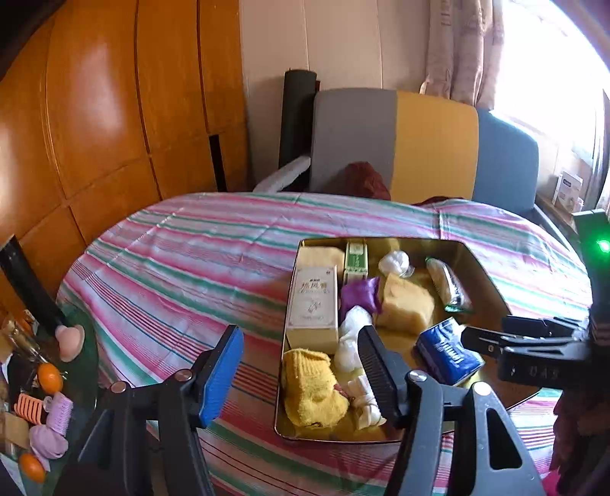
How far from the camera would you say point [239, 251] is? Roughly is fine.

17 inches

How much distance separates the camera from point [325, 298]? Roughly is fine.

10 inches

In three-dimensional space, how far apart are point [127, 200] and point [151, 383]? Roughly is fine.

30 inches

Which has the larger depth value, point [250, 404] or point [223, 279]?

Point [223, 279]

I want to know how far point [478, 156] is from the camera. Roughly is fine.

28 inches

